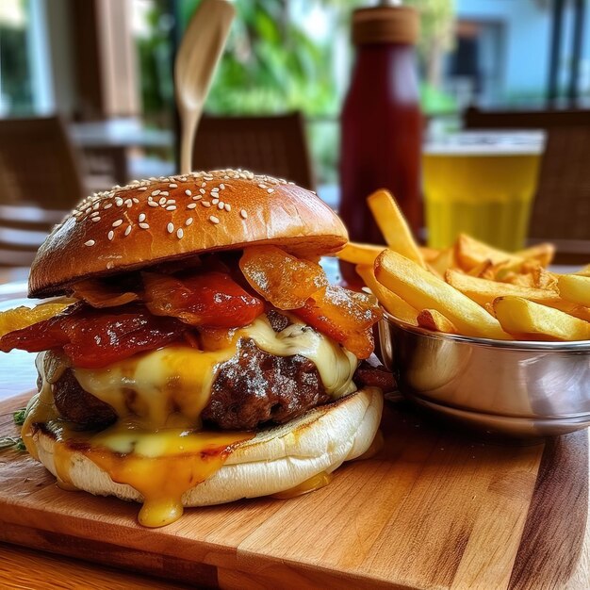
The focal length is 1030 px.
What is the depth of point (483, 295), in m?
0.38
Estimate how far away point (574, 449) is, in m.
0.38
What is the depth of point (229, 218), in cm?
35.3
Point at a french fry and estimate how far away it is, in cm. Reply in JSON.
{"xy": [434, 295], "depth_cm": 36.3}
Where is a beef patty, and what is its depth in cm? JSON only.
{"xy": [230, 391], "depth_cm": 34.4}
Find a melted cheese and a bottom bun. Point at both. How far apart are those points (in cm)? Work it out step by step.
Melted cheese: at (172, 412), depth ≈ 34.3 cm
Bottom bun: at (256, 455), depth ≈ 33.9 cm
Gap across the image ≈ 3.1 cm
Depth gap = 34.3 − 33.9 = 0.4 cm
Distance = √(gap across the image² + depth gap²) = √(3.1² + 0.4²) = 3.1 cm
